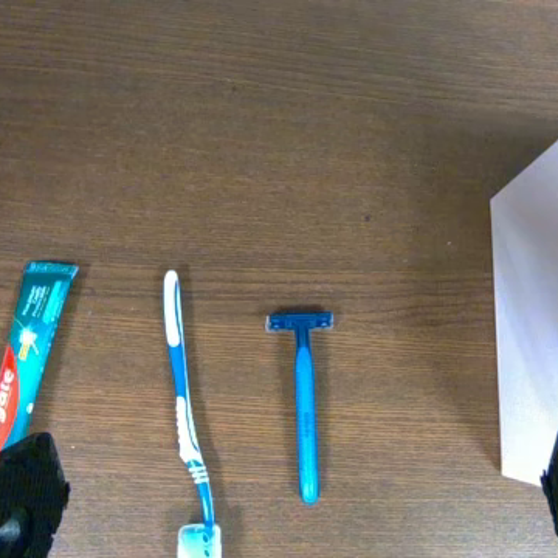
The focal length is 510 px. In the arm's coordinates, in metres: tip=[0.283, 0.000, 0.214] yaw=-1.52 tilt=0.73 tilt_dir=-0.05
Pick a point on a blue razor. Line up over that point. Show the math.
Blue razor: pixel (282, 323)
Where the gripper would land: (275, 433)
Offset right in the picture ≈ 0.003 m
Offset up in the picture ≈ 0.067 m
Picture right, in the arm's axes = (cos(yaw), sin(yaw)) = (cos(-1.52), sin(-1.52)) = (0.051, -0.999)
Picture up, in the arm's axes = (-sin(yaw), cos(yaw)) = (0.999, 0.051)
Move = offset right × picture right + offset up × picture up = 0.003 × (0.051, -0.999) + 0.067 × (0.999, 0.051) = (0.067, 0.000) m
Target = tip + move = (0.283, 0.000) + (0.067, 0.000) = (0.350, 0.000) m
Length of the move = √(0.067² + 0.000²) = 0.067 m
Lined up already (within 0.02 m)? 0.067 ≥ 0.02, so no
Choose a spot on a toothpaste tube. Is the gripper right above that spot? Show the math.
Toothpaste tube: pixel (48, 276)
Where the gripper would land: (275, 433)
Offset right in the picture ≈ -0.143 m
Offset up in the picture ≈ 0.092 m
Picture right, in the arm's axes = (cos(yaw), sin(yaw)) = (cos(-1.52), sin(-1.52)) = (0.051, -0.999)
Picture up, in the arm's axes = (-sin(yaw), cos(yaw)) = (0.999, 0.051)
Move = offset right × picture right + offset up × picture up = -0.143 × (0.051, -0.999) + 0.092 × (0.999, 0.051) = (0.085, 0.148) m
Target = tip + move = (0.283, 0.000) + (0.085, 0.148) = (0.368, 0.148) m
Length of the move = √(0.085² + 0.148²) = 0.171 m
Lined up (within 0.02 m)? 0.171 ≥ 0.02, so no
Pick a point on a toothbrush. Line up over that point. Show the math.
Toothbrush: pixel (200, 535)
Where the gripper would land: (275, 433)
Offset right in the picture ≈ -0.041 m
Offset up in the picture ≈ -0.056 m
Picture right, in the arm's axes = (cos(yaw), sin(yaw)) = (cos(-1.52), sin(-1.52)) = (0.051, -0.999)
Picture up, in the arm's axes = (-sin(yaw), cos(yaw)) = (0.999, 0.051)
Move = offset right × picture right + offset up × picture up = -0.041 × (0.051, -0.999) + (-0.056) × (0.999, 0.051) = (-0.058, 0.038) m
Target = tip + move = (0.283, 0.000) + (-0.058, 0.038) = (0.225, 0.038) m
Length of the move = √((-0.058)² + 0.038²) = 0.069 m
Lined up already (within 0.02 m)? 0.069 ≥ 0.02, so no
